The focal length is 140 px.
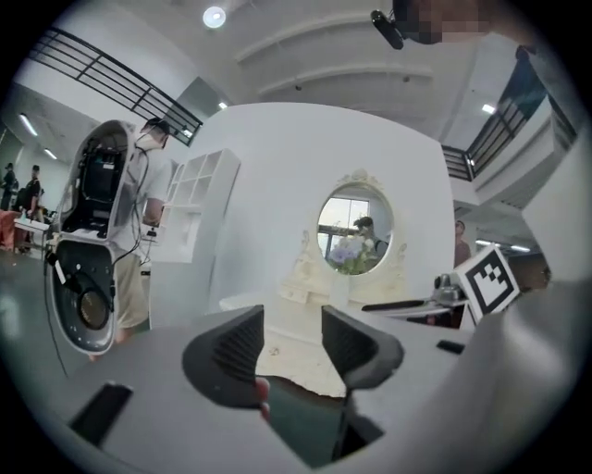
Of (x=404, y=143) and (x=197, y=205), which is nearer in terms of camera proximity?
(x=404, y=143)

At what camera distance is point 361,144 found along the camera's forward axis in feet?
2.93

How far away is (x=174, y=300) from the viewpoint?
36.27 inches

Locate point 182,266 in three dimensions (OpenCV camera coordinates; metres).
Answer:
(-0.974, 0.257, 0.996)

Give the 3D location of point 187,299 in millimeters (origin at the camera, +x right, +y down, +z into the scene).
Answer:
(-993, 579, 1024)

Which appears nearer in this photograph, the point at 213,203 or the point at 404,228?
the point at 404,228

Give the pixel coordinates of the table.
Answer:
[296, 356]

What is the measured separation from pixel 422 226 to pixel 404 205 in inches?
6.55

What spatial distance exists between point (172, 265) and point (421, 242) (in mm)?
1791

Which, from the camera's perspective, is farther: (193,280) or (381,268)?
(193,280)

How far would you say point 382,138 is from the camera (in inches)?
33.17

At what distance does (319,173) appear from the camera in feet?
3.19

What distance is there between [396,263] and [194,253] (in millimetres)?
1536

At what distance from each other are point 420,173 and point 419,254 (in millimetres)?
551

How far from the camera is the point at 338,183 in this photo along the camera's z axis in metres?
0.86

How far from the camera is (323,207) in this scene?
2.974 ft

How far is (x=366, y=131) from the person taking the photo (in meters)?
0.90

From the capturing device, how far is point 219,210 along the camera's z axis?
1.29 m
